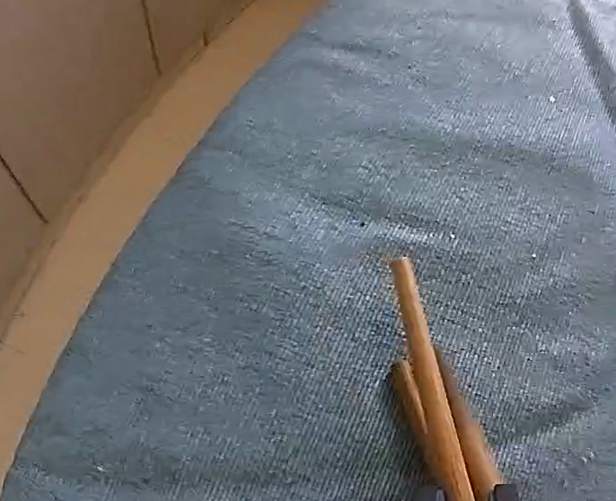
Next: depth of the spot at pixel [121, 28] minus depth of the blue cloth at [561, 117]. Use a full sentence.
Along the depth axis, the spot at pixel [121, 28] lies beyond the blue cloth at [561, 117] by 76.2 cm.
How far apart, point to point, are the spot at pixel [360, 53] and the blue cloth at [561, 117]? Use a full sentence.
The distance from the spot at pixel [360, 53] to the blue cloth at [561, 117] is 7.8 cm.
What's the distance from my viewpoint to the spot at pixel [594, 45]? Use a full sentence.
In this image, the depth of the spot at pixel [594, 45] is roughly 21.0 cm.
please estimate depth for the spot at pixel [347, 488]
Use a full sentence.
The spot at pixel [347, 488] appears at a camera distance of 12.5 cm.
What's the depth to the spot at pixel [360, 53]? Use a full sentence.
The range from the camera to the spot at pixel [360, 53] is 19.8 cm.
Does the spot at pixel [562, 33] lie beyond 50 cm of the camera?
nope
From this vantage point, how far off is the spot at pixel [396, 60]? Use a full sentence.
The spot at pixel [396, 60] lies at roughly 19.6 cm from the camera.
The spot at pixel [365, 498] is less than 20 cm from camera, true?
yep
